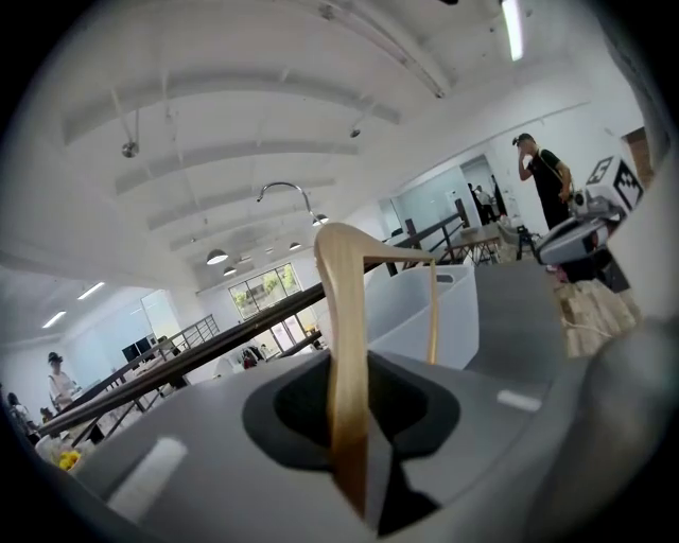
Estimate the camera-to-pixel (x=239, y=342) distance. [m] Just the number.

0.56

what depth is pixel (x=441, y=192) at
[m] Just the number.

4.62

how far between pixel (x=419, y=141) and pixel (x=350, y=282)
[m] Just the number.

4.60

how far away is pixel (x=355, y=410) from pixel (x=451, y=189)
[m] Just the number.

6.17

